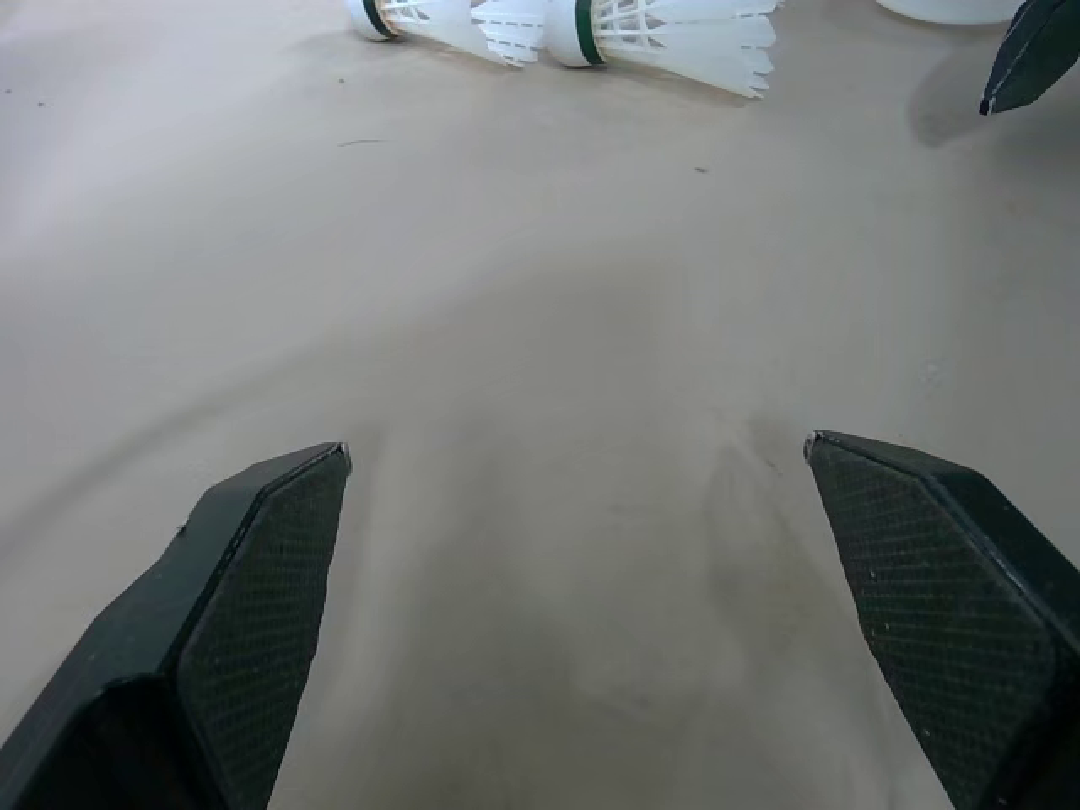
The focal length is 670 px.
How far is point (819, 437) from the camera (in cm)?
10.3
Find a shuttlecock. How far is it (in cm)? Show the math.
Position in the image: (706, 41)
Edges: (549, 48), (765, 48)
Size in pixels = 765 - 549 = 216 px
Real size: about 7.5 cm
Depth = focal length * real size / size in pixels = 670 * 7.5 / 216 = 23.3 cm
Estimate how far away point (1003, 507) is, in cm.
7.0
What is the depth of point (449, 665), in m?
0.10
